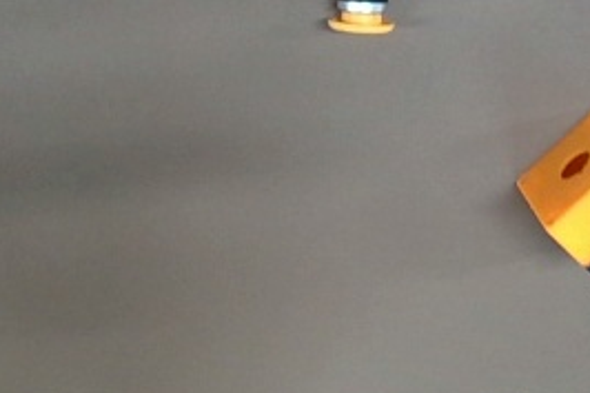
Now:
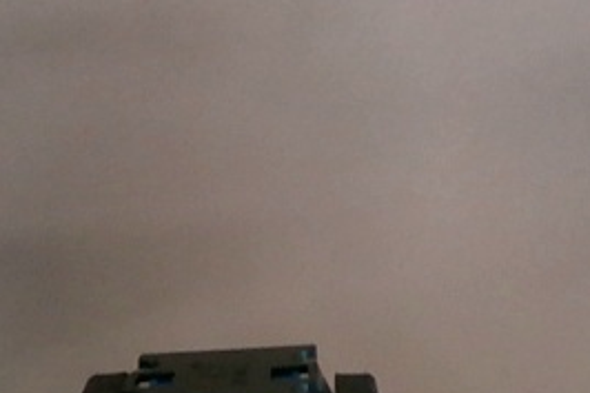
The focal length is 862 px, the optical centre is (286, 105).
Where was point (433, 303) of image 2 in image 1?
[43, 43]
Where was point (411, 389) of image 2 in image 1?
[26, 100]
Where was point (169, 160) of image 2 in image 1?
out of view
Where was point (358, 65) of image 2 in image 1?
out of view
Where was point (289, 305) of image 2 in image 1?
out of view
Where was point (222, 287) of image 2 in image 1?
out of view
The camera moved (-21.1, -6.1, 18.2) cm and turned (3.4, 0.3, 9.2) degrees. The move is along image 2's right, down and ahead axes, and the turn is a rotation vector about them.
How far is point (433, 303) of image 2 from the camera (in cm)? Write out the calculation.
Match in image 1: (43, 43)
Lens distortion: small
Without the rotation = (43, 43) rotated by (-3.4, -0.3, -9.2) degrees = (36, 134)
Disparity in x = 36 − 433 = -397 px
Pixels from centre = 36 − 286 = -250 px
Depth = (focal length × move right − pixels from centre × move ahead) ÷ disparity = (862 × (-21.1) − (-250) × 18.2) ÷ (-397) = (-18188.2 − (-4550)) ÷ (-397) = -13638.2 ÷ (-397) = 34.4 cm
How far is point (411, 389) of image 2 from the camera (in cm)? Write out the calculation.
Match in image 1: (26, 100)
Lens distortion: small
Without the rotation = (26, 100) rotated by (-3.4, -0.3, -9.2) degrees = (27, 193)
Disparity in x = 27 − 411 = -384 px
Pixels from centre = 27 − 286 = -259 px
Depth = (focal length × move right − pixels from centre × move ahead) ÷ disparity = (862 × (-21.1) − (-259) × 18.2) ÷ (-384) = (-18188.2 − (-4713.8)) ÷ (-384) = -13474.4 ÷ (-384) = 35.1 cm
